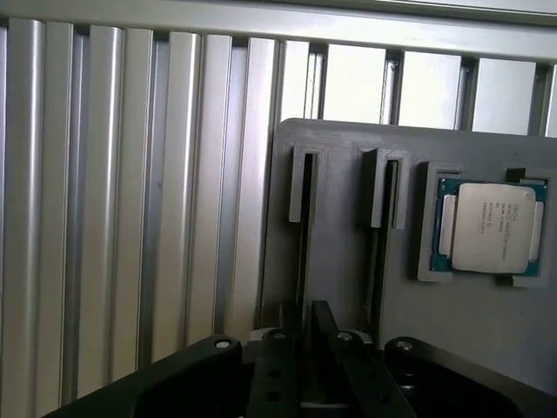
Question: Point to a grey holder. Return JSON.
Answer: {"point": [338, 262]}

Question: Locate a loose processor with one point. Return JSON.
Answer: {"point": [490, 226]}

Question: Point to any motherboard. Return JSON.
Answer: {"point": null}

